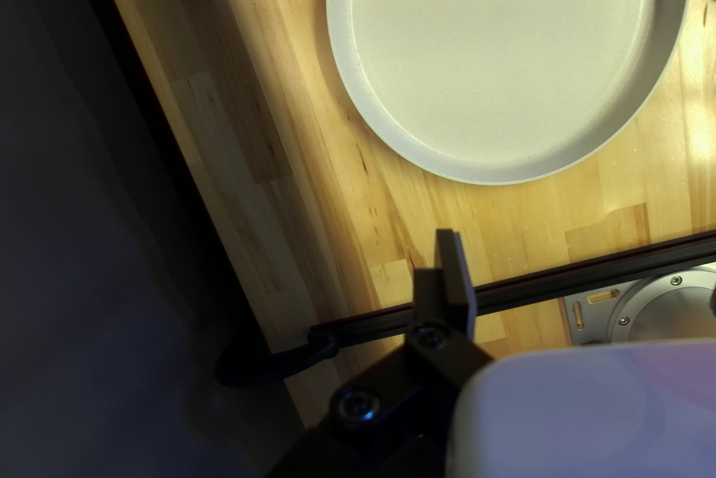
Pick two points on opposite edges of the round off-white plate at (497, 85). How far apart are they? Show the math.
Physical span ~ 22.3 cm
Edges: (348, 92), (650, 92)
Span in pixels = 650 - 348 = 302 px
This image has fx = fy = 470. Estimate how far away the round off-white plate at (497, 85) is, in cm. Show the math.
Distance = focal length * physical span / span in pixels = 470 * 22.3 / 302 = 34.7 cm
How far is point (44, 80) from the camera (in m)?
0.400
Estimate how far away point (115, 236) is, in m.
0.436
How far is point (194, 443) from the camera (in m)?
0.443
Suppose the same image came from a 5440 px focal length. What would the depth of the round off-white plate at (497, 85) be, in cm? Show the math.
Distance = focal length * physical span / span in pixels = 5440 * 22.3 / 302 = 401.7 cm
